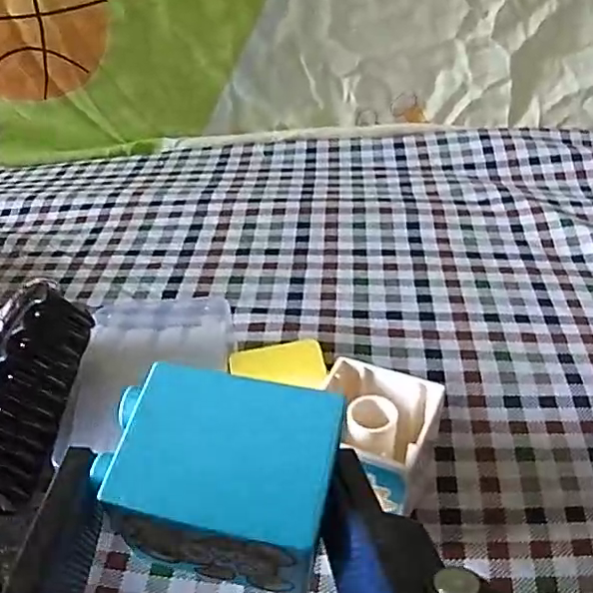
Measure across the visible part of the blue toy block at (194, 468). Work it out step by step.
Physical size ≈ 3.7 cm
Edges: (114, 451), (325, 497)
Size in pixels = √((325 − 114)² + (497 − 451)²) = 216 px
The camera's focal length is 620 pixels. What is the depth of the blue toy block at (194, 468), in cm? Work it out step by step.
Distance = focal length × physical size / size in pixels = 620 × 3.7 / 216 = 10.6 cm
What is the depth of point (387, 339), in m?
0.23
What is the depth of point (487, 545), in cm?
15.5
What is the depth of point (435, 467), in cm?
18.1
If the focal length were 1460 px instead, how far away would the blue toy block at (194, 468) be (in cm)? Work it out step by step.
Distance = focal length × physical size / size in pixels = 1460 × 3.7 / 216 = 25.0 cm
